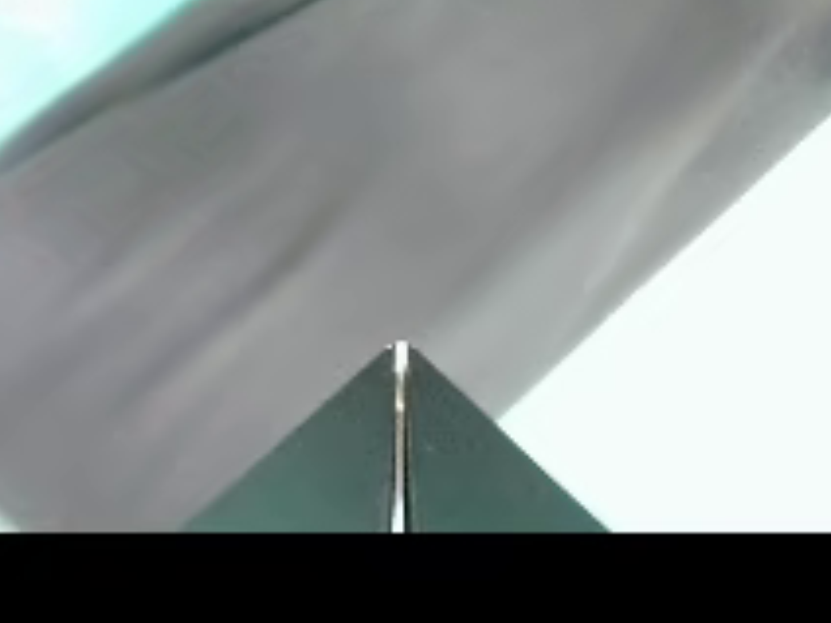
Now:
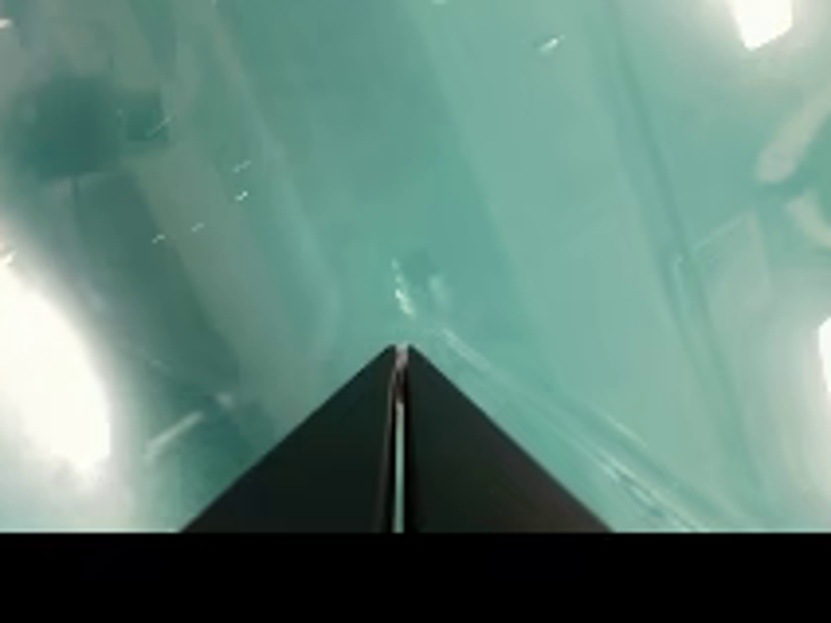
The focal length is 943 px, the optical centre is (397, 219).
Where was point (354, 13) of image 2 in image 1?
out of view
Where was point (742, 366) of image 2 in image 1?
out of view
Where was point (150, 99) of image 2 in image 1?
out of view
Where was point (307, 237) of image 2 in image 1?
out of view
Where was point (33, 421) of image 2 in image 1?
out of view
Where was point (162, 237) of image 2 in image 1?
out of view
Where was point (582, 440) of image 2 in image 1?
out of view
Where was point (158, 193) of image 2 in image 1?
out of view
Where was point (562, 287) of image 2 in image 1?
out of view
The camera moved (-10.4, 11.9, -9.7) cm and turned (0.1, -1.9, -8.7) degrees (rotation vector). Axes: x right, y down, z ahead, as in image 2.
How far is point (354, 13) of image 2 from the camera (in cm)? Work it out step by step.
Same point in image 1: out of view, so can't triangulate
Estimated depth ≈ 36.2 cm
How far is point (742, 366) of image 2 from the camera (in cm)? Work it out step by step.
Same point in image 1: out of view, so can't triangulate
Estimated depth ≈ 47.7 cm
